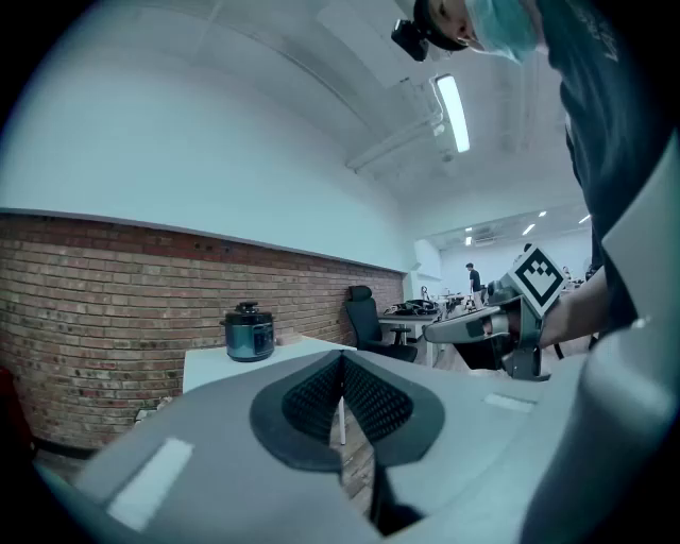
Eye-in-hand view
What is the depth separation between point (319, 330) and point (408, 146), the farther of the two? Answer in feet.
0.7
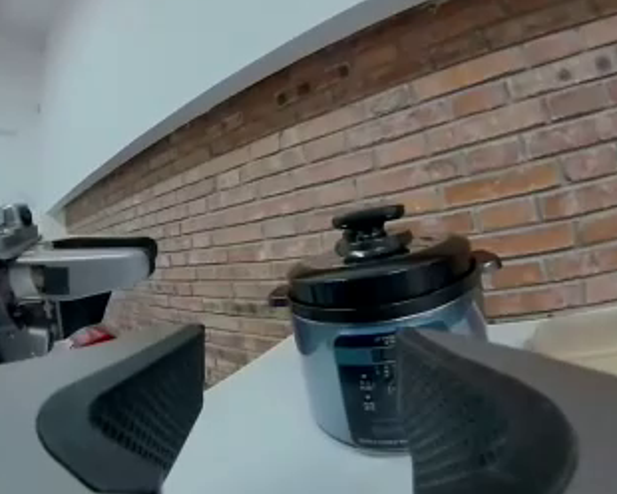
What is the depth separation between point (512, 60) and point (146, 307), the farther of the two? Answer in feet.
3.0
